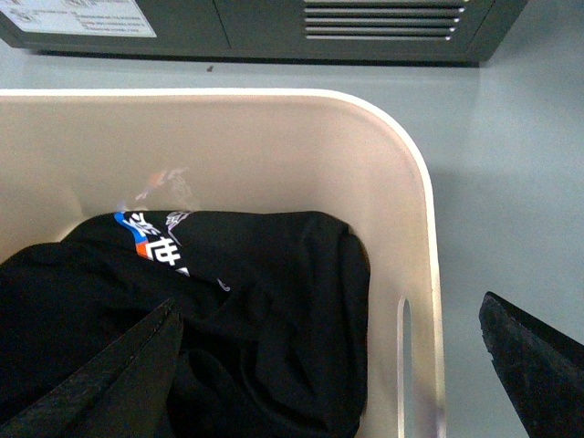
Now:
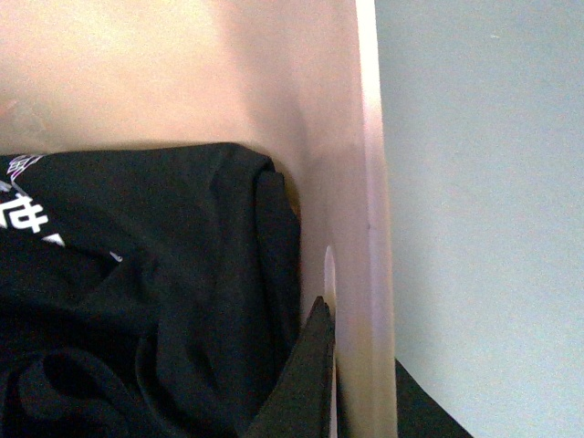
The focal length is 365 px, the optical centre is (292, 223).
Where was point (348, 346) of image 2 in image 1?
on the gripper
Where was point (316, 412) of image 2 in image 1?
on the gripper
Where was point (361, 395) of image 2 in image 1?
on the gripper
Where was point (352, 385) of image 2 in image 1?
on the gripper
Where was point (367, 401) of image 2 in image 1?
on the gripper
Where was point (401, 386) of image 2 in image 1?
on the gripper
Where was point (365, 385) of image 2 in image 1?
on the gripper
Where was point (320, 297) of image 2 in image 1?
on the gripper
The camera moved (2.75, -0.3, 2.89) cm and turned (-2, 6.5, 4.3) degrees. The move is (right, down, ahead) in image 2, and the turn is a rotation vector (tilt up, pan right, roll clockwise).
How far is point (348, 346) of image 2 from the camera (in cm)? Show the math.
In image 1: it moves with the camera, so can't triangulate
Depth by eye ≈ 7.8 cm
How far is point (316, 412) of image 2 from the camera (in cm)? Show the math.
In image 1: it moves with the camera, so can't triangulate
Depth by eye ≈ 6.2 cm
